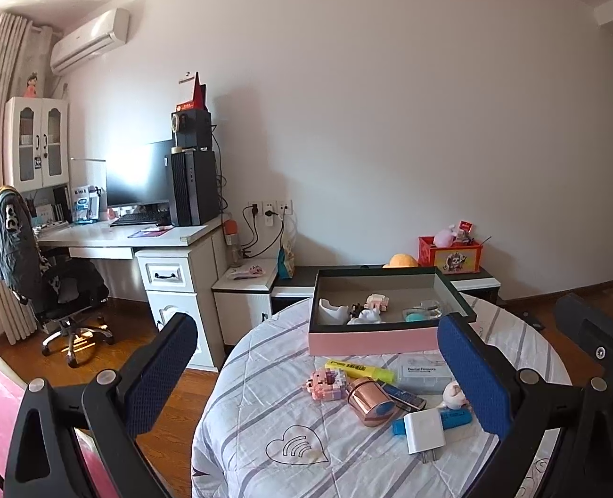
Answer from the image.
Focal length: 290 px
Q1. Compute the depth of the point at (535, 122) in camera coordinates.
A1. About 1.34 m

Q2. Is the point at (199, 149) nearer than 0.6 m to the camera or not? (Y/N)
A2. N

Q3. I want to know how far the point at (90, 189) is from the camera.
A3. About 1.71 m

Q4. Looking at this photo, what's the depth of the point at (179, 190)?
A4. About 1.30 m

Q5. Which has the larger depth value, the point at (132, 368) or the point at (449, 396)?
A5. The point at (449, 396)

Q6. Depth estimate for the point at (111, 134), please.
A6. About 1.60 m

